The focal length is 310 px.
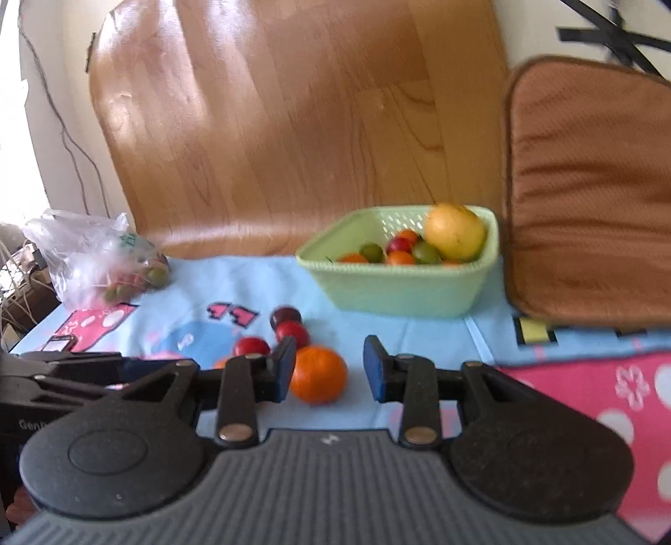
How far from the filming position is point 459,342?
8.20 inches

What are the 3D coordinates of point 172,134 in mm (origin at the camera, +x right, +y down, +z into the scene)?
(-272, -237, 457)

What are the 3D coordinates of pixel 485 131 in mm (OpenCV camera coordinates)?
(172, -153, 288)

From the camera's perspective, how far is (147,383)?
7.2 centimetres

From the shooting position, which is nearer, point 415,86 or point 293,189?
point 415,86

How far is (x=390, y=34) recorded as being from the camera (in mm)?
255

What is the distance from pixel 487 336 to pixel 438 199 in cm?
20.6

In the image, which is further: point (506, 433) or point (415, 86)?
point (415, 86)

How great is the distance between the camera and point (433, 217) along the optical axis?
30.2cm

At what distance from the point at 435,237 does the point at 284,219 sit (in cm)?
24.3

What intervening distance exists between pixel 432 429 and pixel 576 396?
0.151 meters

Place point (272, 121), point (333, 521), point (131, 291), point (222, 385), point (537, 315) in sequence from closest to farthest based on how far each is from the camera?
point (333, 521), point (222, 385), point (537, 315), point (272, 121), point (131, 291)

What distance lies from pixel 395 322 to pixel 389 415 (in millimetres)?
93

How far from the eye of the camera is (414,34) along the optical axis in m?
0.245

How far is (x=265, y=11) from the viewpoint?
11.18 inches

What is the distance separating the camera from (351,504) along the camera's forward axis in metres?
0.039

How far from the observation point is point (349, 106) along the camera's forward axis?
328 mm

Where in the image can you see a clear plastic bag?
[92,256]
